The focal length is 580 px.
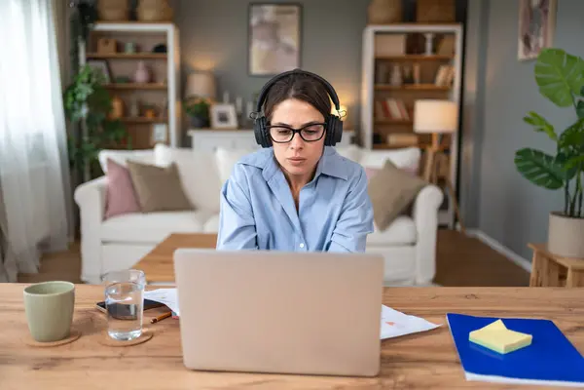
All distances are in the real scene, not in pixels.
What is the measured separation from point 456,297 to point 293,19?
5306 millimetres

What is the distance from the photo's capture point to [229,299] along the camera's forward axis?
0.81 metres

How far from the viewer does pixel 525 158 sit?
2.94 m

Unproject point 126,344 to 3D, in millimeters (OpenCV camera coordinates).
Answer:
(-279, 251, 976)

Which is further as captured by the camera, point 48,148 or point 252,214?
point 48,148

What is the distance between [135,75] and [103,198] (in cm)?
246

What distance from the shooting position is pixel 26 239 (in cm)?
404

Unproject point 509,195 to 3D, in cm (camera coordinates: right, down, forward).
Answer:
(175, 0, 467)

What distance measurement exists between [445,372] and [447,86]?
17.1 feet

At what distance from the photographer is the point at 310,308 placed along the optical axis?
805mm

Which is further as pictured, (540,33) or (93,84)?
(93,84)

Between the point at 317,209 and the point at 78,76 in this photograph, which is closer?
the point at 317,209

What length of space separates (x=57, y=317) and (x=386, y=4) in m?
5.27

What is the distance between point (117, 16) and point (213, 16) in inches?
40.5

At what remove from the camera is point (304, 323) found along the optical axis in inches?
31.9

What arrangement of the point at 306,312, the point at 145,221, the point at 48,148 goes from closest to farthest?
1. the point at 306,312
2. the point at 145,221
3. the point at 48,148

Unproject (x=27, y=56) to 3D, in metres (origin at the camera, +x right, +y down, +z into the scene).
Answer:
(-1.94, -1.02, 4.27)

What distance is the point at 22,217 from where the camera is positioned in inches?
158

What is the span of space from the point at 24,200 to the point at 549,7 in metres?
3.82

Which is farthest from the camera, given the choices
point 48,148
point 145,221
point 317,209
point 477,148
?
point 477,148

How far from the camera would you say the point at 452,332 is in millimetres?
1037

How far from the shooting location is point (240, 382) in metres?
0.83

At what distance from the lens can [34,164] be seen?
4.41 meters
